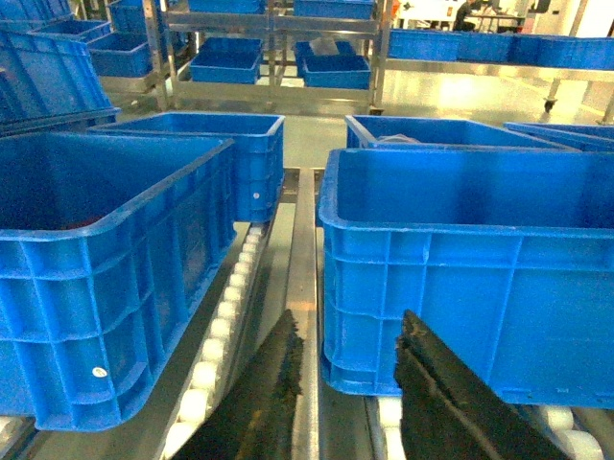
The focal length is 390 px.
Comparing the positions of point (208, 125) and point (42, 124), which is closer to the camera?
point (42, 124)

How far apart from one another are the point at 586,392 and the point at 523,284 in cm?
12.9

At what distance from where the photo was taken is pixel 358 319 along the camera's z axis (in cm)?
31.3

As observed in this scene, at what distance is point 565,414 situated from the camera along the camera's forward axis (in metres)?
0.348

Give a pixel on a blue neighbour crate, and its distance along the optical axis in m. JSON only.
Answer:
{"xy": [106, 269], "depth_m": 0.266}

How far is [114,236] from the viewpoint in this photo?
271 mm

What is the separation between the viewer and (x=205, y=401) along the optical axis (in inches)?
13.43

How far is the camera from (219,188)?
55.6cm

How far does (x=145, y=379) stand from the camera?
327 mm

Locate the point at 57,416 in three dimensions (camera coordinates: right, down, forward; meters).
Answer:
(-0.193, 0.135, 0.290)

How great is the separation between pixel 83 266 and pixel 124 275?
4.0 cm

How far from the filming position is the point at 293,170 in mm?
1096

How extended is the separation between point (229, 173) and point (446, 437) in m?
0.588

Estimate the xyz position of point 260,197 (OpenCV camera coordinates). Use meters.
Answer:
(-0.100, -0.075, 0.720)

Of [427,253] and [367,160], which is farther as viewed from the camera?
[367,160]

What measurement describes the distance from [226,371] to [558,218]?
557 millimetres

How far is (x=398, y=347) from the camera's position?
3.74 inches
